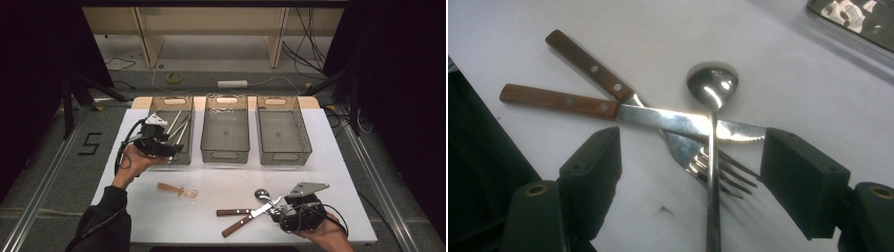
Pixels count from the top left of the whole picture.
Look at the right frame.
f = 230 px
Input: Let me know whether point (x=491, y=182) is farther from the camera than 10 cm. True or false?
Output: True.
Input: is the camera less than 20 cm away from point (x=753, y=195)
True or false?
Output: True.
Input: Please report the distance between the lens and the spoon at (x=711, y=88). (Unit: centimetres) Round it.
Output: 16 cm.
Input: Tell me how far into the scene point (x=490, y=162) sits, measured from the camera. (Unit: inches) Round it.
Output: 8 in.
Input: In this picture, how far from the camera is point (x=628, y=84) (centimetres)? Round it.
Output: 18 cm.
